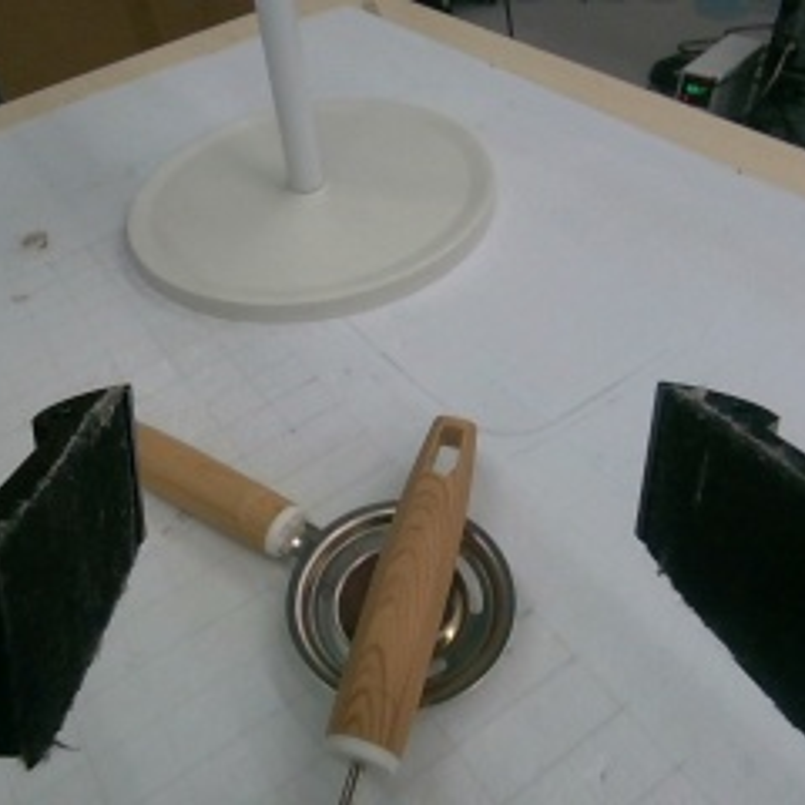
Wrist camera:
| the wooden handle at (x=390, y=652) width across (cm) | 2.1 |
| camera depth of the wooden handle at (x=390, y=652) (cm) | 19.9 |
